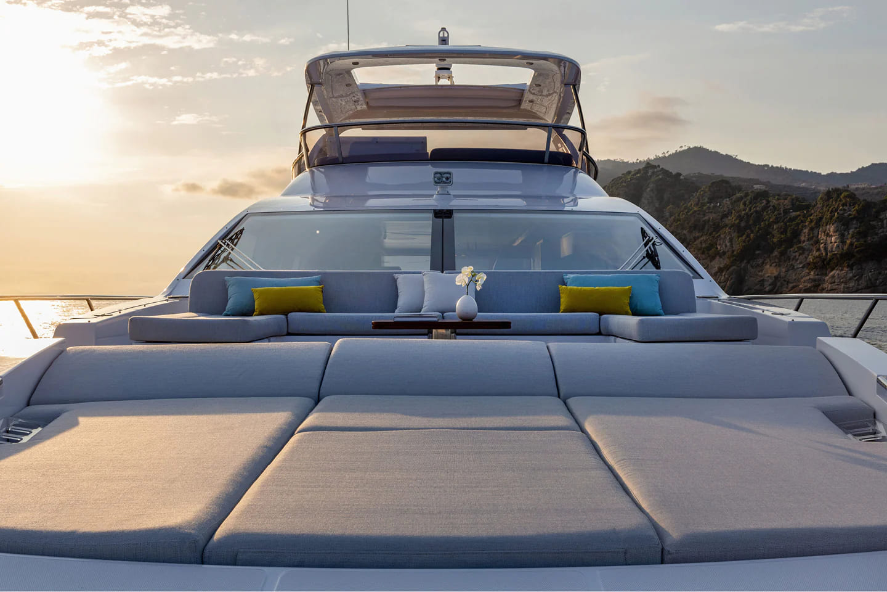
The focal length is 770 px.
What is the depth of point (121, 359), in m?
3.328
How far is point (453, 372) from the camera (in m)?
3.298
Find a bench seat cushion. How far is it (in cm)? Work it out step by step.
Pixel: (435, 504)
Endpoints: (236, 507), (633, 504)
Size in pixels = sqrt((633 - 236)^2 + (507 - 504)^2) = 397 px
Physical size: about 123.0 cm
Depth = focal length * physical size / size in pixels = 770 * 123.0 / 397 = 238.6 cm
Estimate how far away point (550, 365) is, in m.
3.370
